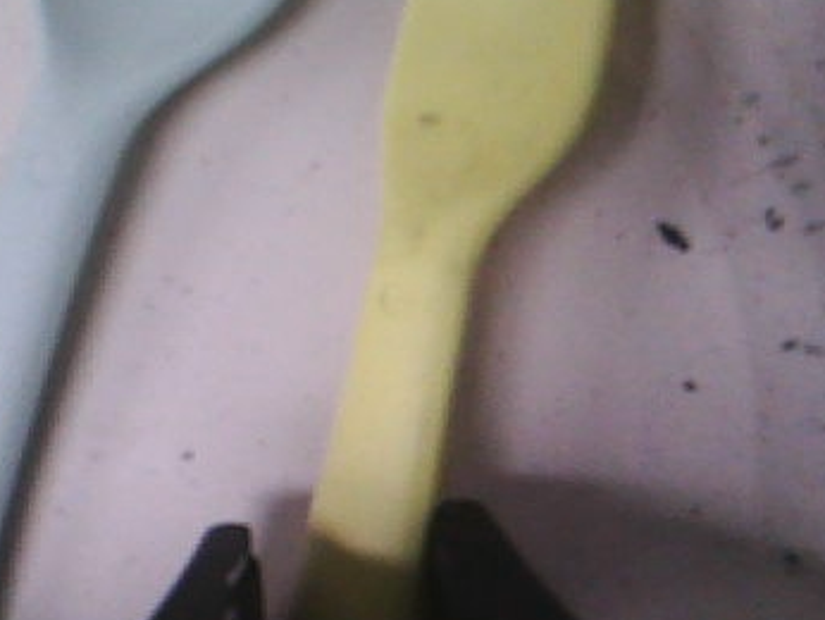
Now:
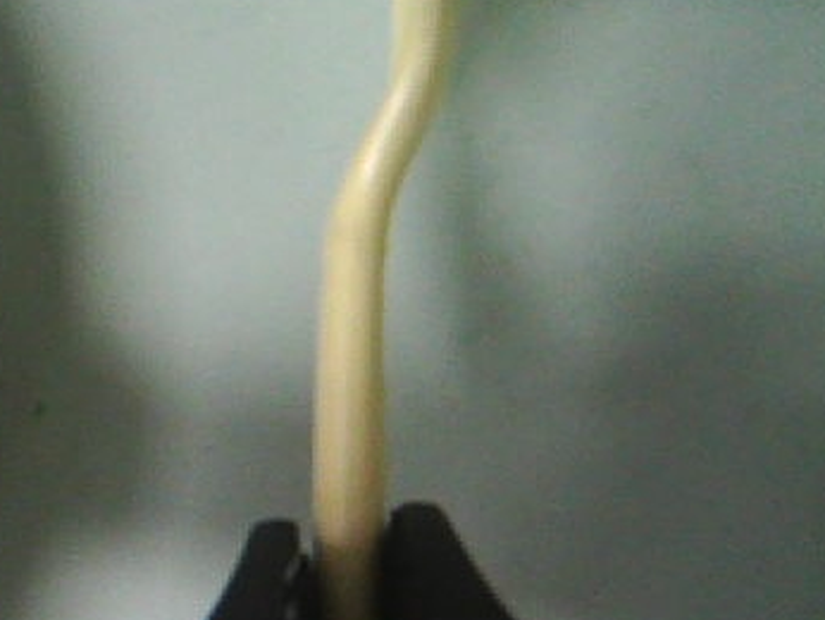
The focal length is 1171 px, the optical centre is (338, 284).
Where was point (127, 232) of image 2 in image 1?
out of view
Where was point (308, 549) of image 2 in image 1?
on the gripper
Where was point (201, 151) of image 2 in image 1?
out of view
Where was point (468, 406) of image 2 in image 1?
out of view
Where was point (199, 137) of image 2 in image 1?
out of view
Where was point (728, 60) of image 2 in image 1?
out of view
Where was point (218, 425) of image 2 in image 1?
out of view
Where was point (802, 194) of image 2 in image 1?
out of view
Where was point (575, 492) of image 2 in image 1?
out of view
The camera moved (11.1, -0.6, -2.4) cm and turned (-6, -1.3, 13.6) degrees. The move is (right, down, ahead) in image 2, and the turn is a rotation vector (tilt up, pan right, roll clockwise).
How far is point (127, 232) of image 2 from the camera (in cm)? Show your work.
Match in image 1: out of view, so can't triangulate
Depth by eye ~ 14.7 cm
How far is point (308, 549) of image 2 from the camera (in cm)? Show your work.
Match in image 1: it moves with the camera, so can't triangulate
Depth by eye ~ 10.9 cm
